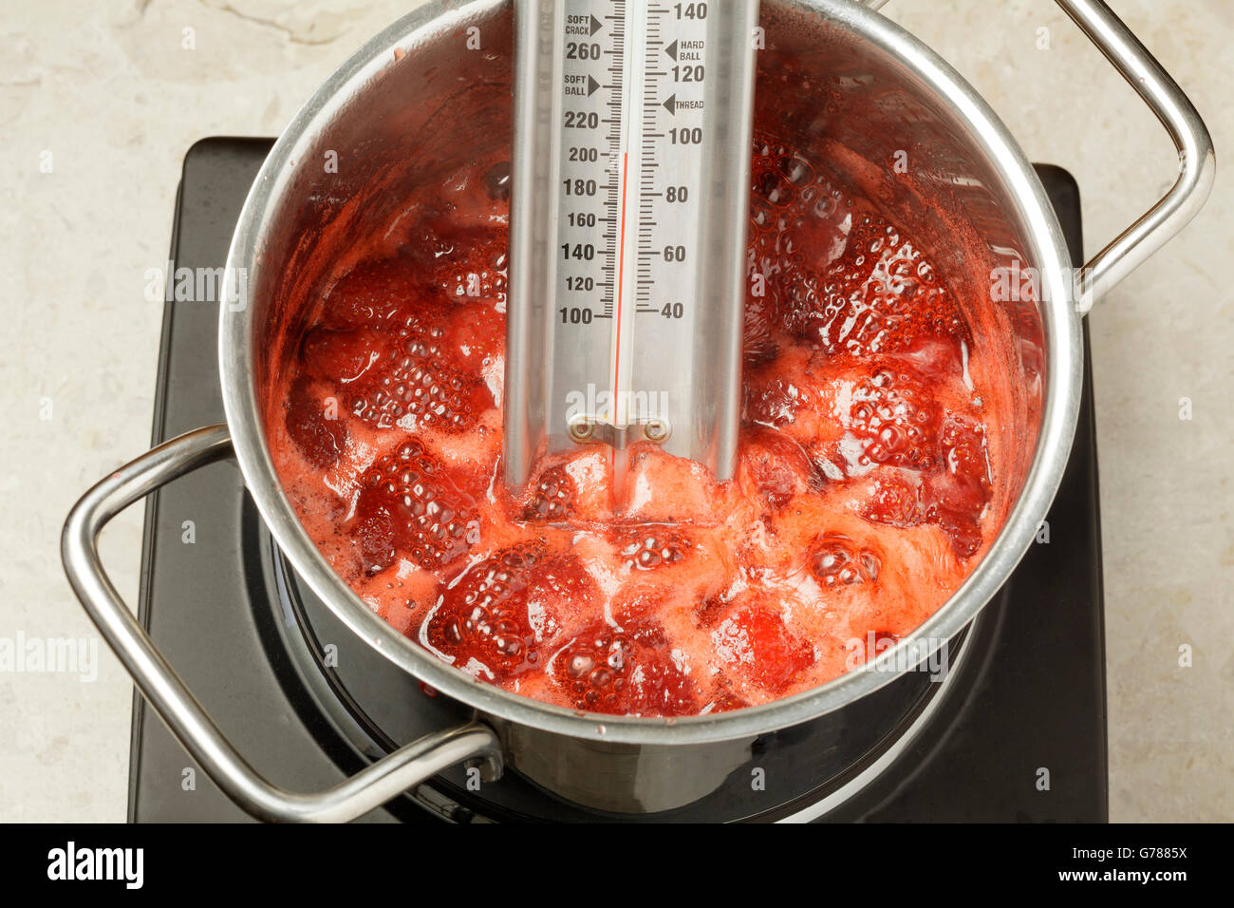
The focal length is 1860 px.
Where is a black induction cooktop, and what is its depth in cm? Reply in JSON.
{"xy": [373, 709], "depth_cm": 47.7}
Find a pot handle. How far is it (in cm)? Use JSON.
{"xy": [186, 703], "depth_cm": 40.2}
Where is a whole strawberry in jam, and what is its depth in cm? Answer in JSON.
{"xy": [506, 609], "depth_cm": 46.2}
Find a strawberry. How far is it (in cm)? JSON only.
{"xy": [874, 296], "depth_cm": 50.0}
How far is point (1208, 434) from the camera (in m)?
0.59
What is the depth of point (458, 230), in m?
0.50
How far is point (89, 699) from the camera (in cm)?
57.3
